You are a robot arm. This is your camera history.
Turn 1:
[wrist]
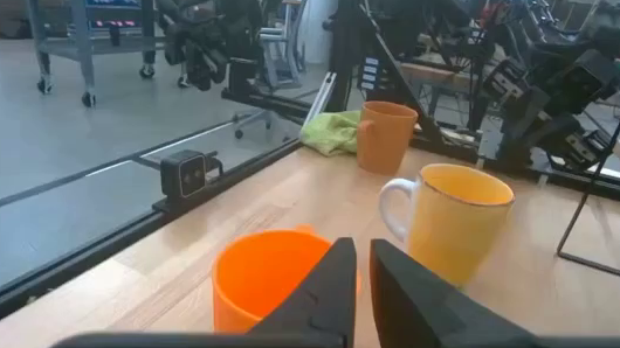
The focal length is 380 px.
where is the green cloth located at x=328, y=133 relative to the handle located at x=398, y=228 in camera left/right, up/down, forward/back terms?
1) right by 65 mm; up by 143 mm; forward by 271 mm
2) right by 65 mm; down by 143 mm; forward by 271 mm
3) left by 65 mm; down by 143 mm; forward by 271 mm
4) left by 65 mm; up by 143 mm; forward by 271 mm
4) left by 65 mm; up by 143 mm; forward by 271 mm
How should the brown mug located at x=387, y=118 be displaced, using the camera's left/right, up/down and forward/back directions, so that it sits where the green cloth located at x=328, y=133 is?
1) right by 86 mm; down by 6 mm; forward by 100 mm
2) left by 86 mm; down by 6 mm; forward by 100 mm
2) left by 86 mm; down by 6 mm; forward by 100 mm
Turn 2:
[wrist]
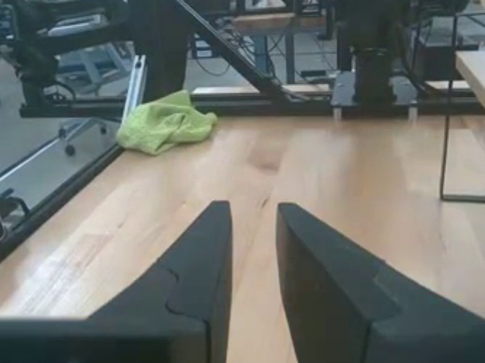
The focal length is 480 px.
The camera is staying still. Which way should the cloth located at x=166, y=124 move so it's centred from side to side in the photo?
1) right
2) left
1) right
